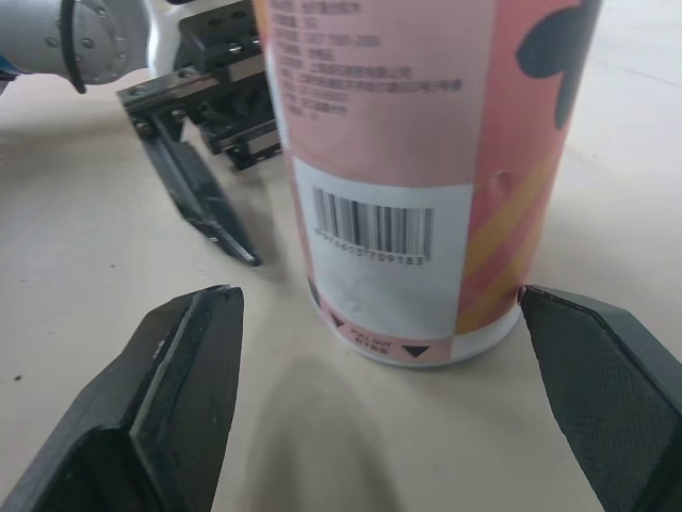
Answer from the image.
Now determine: point (x=363, y=458) or the tube at (x=406, y=172), which is farther from the camera? -> point (x=363, y=458)
Is it more than 6 cm from the camera to point (x=499, y=201)? -> yes
How far does the camera sit from point (x=336, y=474)? -> 9.2 cm
